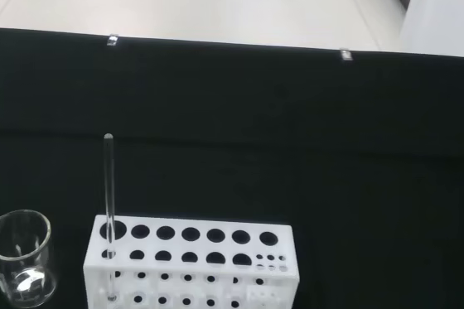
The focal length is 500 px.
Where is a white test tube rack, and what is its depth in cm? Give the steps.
Position in the image: (191, 268)
Edges: (83, 266), (297, 266)
Size in pixels = 297 - 83 = 214 px
Physical size ≈ 22.8 cm
Depth = focal length × physical size / size in pixels = 500 × 22.8 / 214 = 53.3 cm
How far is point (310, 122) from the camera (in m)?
0.892
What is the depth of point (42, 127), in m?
0.831
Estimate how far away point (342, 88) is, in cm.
98.4
